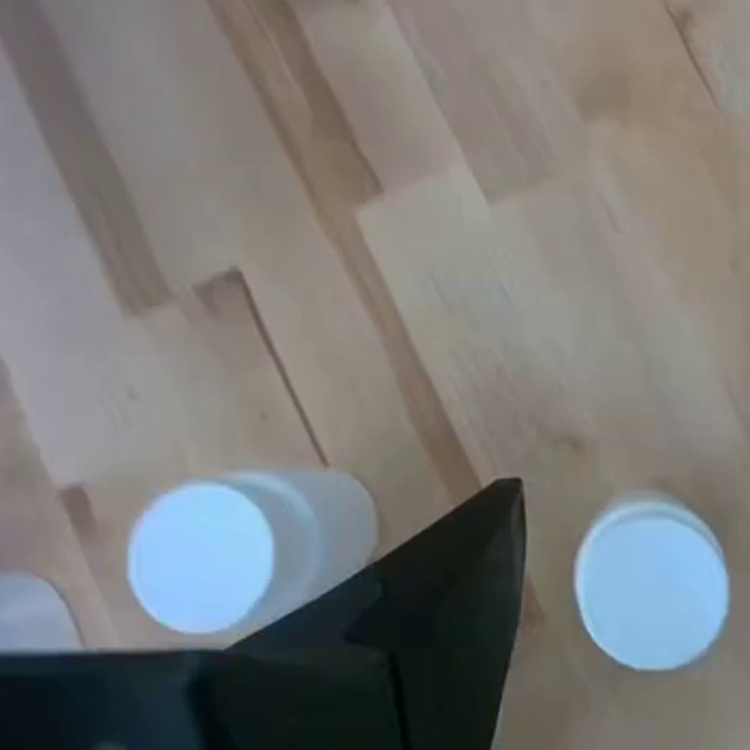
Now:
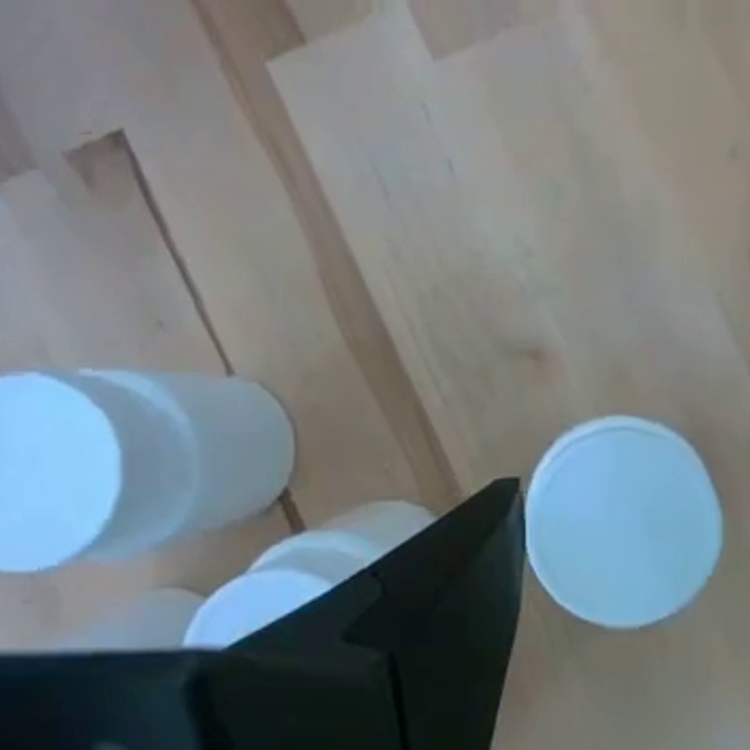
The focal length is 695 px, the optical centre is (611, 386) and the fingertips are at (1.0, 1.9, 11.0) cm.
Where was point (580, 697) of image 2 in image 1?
[620, 732]
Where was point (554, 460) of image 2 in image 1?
[601, 540]
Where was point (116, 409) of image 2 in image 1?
[270, 510]
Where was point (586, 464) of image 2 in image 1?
[625, 543]
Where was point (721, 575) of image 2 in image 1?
[733, 628]
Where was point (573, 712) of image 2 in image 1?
[613, 744]
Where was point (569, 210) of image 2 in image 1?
[600, 323]
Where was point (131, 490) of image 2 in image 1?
[277, 572]
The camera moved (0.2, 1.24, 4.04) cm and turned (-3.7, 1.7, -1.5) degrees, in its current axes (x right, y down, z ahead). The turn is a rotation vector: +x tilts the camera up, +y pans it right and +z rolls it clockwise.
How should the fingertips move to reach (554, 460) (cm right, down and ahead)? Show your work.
In image 1: (601, 540)
Lens distortion: small
Corrected for the turn = (601, 540) rotated by (3.7, -1.7, 1.5) degrees = (577, 493)
Shift in y = 493 - 460 = 33 px
Pixels from centre = 493 - 386 = 107 px
Depth = (focal length × move down - pixels from centre × move ahead) / shift = (695 × 1.24 - 107 × 4.04) / 33 = (861.8 - 432.28) / 33 = 429.52 / 33 = 13.0 cm
Right of the camera = (x - centre x) × depth / focal length = (554 - 611) × 13.0 / 695 = -1.1 cm
Down from the camera = (y - centre y) × depth / focal length = (460 - 386) × 13.0 / 695 = 1.4 cm
From the fingertips = (right, down, depth) - fingertips = (-1.1, 1.4, 13.0) - (1.0, 1.9, 11.0) = (-2.1, -0.5, 2.0) cm
Would the fingertips close on that exact spot? no
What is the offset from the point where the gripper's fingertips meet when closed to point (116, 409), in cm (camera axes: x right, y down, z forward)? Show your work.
In image 1: (270, 510)
Lens distortion: small
Corrected for the turn = (270, 510) rotated by (3.7, -1.7, 1.5) degrees = (245, 456)
Shift in x = 245 - 116 = 129 px
Pixels from centre = 245 - 611 = -366 px
Depth = (focal length × move right - pixels from centre × move ahead) / shift = (695 × 0.2 - (-366) × 4.04) / 129 = (139 - (-1478.64)) / 129 = 1617.64 / 129 = 12.5 cm
Right of the camera = (x - centre x) × depth / focal length = (116 - 611) × 12.5 / 695 = -8.9 cm
Down from the camera = (y - centre y) × depth / focal length = (409 - 386) × 12.5 / 695 = 0.4 cm
From the fingertips = (right, down, depth) - fingertips = (-8.9, 0.4, 12.5) - (1.0, 1.9, 11.0) = (-9.9, -1.5, 1.5) cm
Would the fingertips close on that exact spot? no
